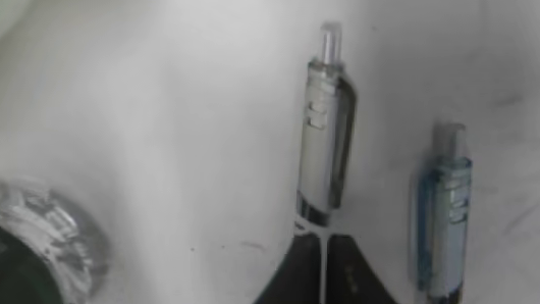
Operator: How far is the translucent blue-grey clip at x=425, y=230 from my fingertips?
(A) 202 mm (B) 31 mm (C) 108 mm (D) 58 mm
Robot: D
